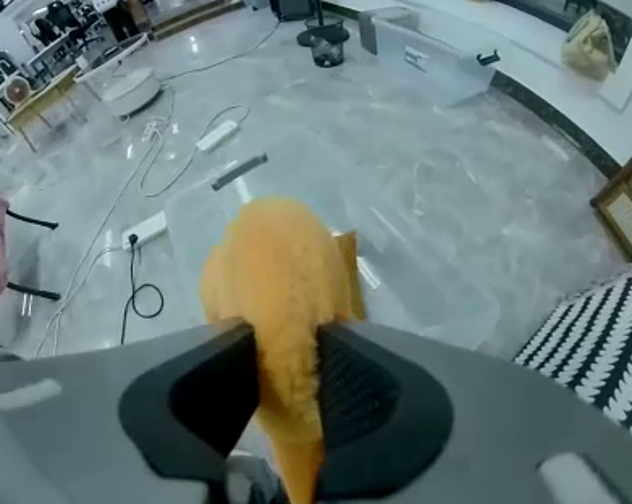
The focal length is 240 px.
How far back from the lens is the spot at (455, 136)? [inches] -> 36
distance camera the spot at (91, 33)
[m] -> 2.15
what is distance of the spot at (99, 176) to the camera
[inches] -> 42
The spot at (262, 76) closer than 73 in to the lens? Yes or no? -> Yes.
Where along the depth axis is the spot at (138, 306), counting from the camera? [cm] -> 74
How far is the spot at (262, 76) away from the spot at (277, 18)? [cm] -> 144
